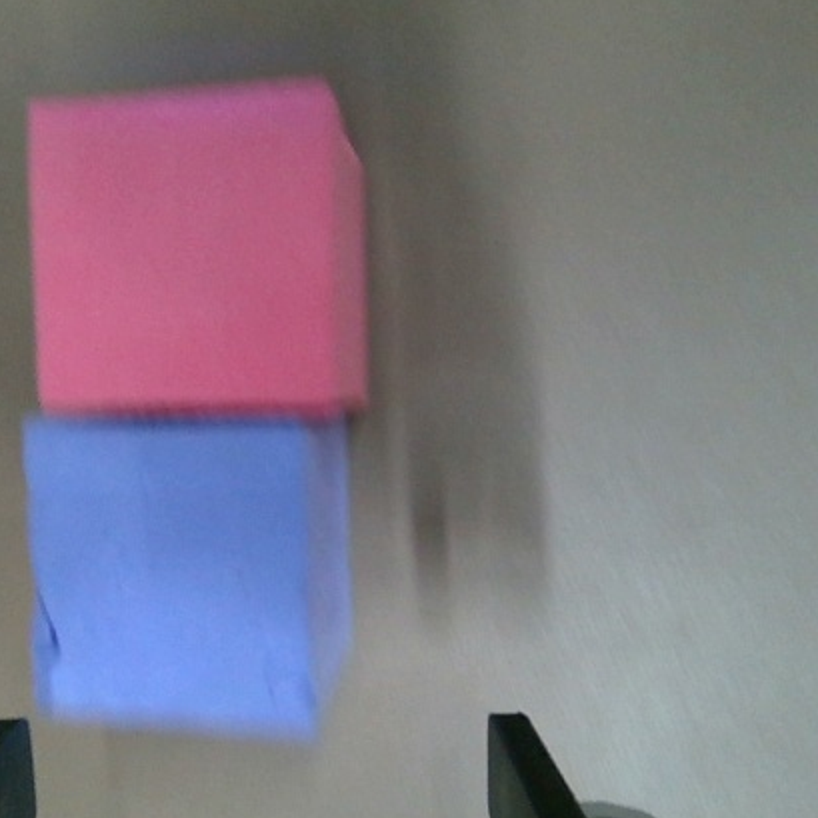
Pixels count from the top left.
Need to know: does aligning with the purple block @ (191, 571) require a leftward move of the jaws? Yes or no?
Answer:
yes
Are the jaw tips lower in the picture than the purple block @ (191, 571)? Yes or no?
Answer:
yes
